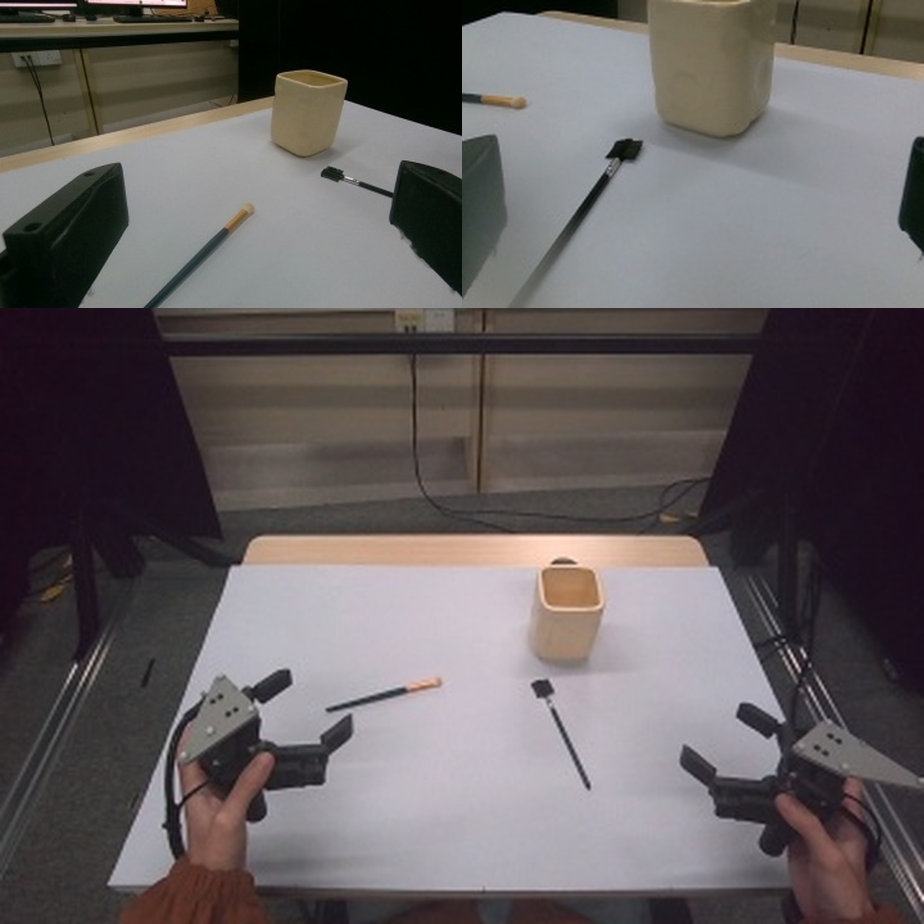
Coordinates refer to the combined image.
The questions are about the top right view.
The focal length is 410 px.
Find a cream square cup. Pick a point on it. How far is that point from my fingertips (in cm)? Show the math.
Where the fingertips would meet: at (696, 144), depth: about 11.2 cm
Cream square cup: at (713, 53), depth: about 28.8 cm
Forward = object depth - fingertip depth = 28.8 - 11.2 = 17.6 cm
Right of the fingertips: about 2.6 cm
Down from the fingertips: about -5.4 cm
Total distance = sqrt(forward^2 + right^2 + down^2) = sqrt(17.6^2 + 2.6^2 + (-5.4)^2) = 18.6 cm
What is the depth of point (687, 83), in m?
0.312
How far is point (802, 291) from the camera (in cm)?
20.4
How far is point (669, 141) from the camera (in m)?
0.332
